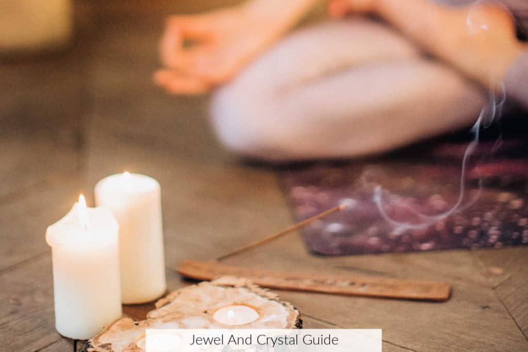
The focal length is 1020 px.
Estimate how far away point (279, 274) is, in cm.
91.1
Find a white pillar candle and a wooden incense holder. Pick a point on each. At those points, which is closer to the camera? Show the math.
White pillar candle: pixel (85, 270), depth ≈ 80.1 cm
Wooden incense holder: pixel (322, 282), depth ≈ 89.8 cm
Comparison: 80.1 < 89.8
Closer to the camera: white pillar candle
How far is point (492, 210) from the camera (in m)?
1.030
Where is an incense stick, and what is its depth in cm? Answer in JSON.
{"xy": [286, 231], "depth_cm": 93.9}
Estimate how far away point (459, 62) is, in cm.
115.4
